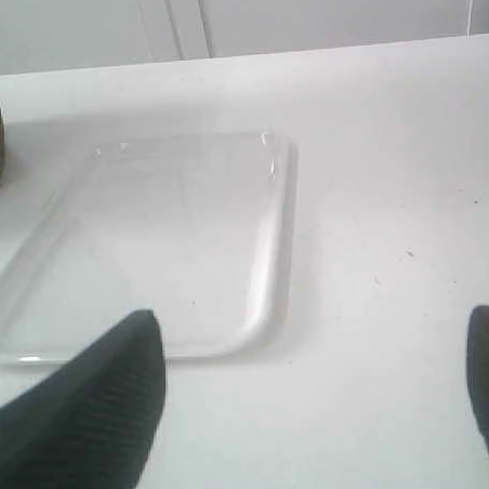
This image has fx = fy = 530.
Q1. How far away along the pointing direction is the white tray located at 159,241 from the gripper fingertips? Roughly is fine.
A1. 26 cm

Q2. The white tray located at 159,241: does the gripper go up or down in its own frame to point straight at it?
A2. down

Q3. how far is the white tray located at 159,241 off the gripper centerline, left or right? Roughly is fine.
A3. 11 cm left

